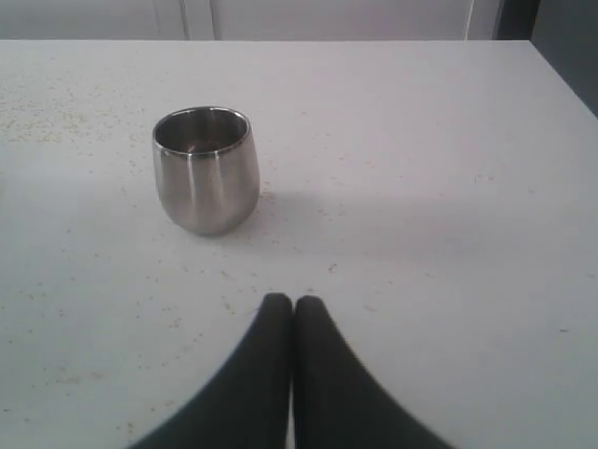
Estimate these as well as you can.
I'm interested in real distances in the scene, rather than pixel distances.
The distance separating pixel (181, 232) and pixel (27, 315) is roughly 0.115 m.
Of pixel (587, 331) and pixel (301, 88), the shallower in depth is pixel (587, 331).
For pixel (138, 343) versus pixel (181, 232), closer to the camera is pixel (138, 343).
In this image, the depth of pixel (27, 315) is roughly 0.339 m.
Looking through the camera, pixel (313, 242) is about 0.385 m away.
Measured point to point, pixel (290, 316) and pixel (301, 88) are 0.507 m apart.
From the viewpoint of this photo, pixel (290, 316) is 0.108 m away.
